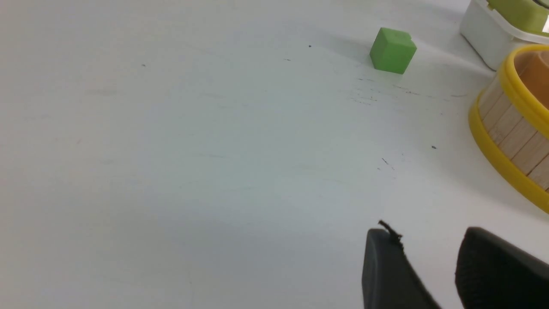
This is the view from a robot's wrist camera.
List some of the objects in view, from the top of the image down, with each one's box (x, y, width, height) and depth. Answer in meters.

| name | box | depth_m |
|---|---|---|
| green cube | [370, 27, 46, 47] | 0.404 |
| yellow-rimmed wooden basket | [469, 45, 80, 168] | 0.330 |

